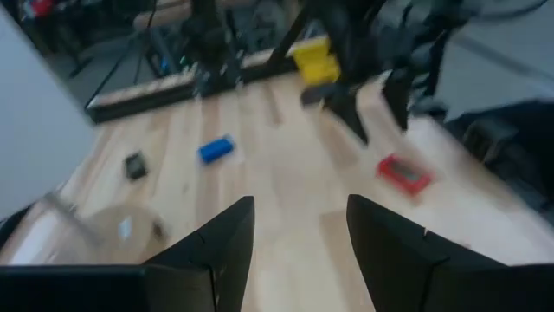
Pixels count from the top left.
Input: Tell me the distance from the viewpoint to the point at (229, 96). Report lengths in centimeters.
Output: around 68.7 centimeters
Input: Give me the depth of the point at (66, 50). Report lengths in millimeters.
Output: around 4034 millimeters
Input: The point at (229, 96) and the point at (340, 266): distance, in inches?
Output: around 19.7 inches
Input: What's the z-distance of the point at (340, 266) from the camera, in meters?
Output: around 0.314 meters
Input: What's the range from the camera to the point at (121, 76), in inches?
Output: around 133.0 inches
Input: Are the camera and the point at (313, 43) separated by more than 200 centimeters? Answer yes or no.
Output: no
